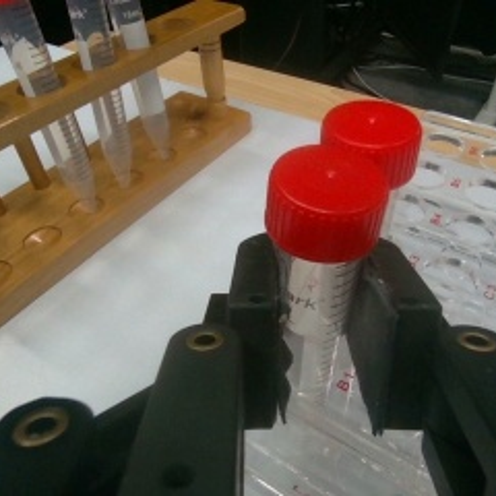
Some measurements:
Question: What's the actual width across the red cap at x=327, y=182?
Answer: It's about 0.016 m across.

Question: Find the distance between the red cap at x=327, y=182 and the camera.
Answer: It's roughly 0.063 m from the lens.

